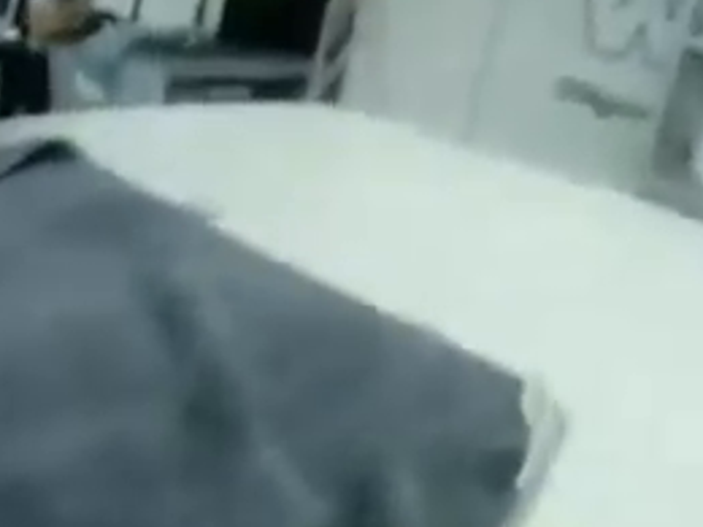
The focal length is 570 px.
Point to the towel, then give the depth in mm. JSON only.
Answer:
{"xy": [123, 428], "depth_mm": 226}

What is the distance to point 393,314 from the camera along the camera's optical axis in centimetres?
36.8

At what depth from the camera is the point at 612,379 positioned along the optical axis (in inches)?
13.28

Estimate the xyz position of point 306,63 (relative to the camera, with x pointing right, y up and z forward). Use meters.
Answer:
(-0.270, 1.091, 3.024)

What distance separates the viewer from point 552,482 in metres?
0.24

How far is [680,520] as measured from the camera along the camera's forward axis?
8.57 inches

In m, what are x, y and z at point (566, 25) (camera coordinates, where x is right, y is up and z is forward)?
(1.026, 1.205, 2.549)

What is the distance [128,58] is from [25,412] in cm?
251.6

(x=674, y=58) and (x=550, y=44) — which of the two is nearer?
(x=674, y=58)

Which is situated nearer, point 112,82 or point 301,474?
point 301,474

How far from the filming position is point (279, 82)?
2.96 m

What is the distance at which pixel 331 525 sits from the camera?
0.20m

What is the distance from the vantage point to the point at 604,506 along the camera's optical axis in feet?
0.74

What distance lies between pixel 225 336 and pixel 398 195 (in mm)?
390

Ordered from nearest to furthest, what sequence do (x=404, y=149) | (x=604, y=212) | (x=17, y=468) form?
(x=17, y=468), (x=604, y=212), (x=404, y=149)

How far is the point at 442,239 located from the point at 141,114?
60.3 centimetres

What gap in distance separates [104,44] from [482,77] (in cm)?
189.6

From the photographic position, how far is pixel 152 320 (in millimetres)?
311
